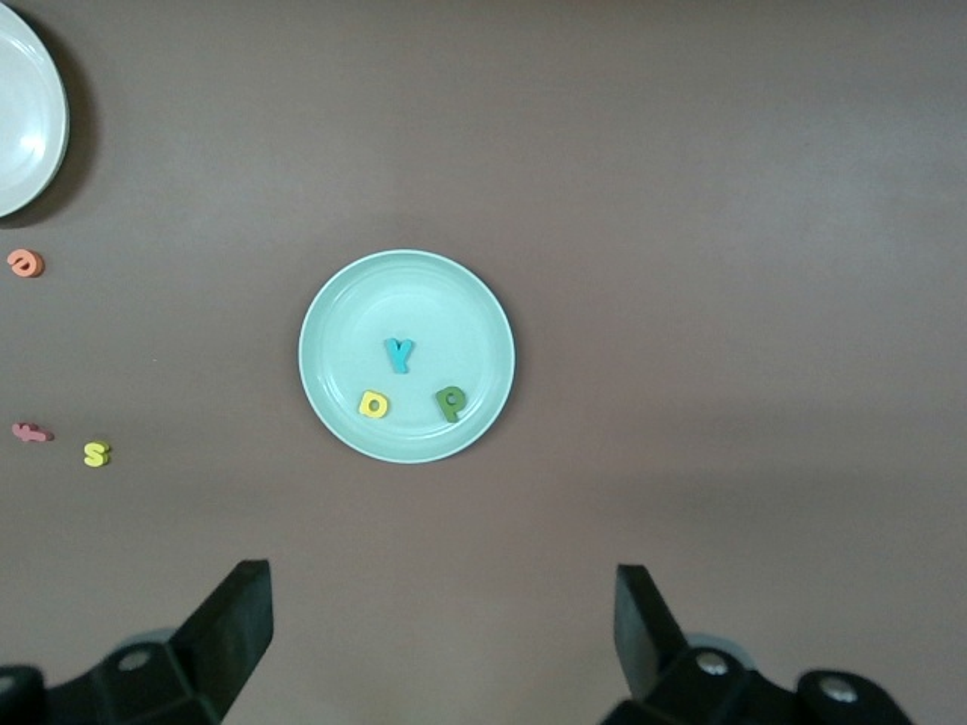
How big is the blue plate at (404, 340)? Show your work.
Real span ≈ 19.9 cm
Edge pixels: (299, 356), (514, 356)
Apparent span = 514 - 299 = 215 px
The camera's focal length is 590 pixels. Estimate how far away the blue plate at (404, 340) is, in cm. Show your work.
Depth = focal length · real span / apparent span = 590 · 19.9 / 215 = 54.6 cm
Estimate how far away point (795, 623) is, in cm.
59.9
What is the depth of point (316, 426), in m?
0.578
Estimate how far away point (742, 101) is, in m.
0.523
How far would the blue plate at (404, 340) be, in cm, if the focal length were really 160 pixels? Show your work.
Depth = focal length · real span / apparent span = 160 · 19.9 / 215 = 14.8 cm
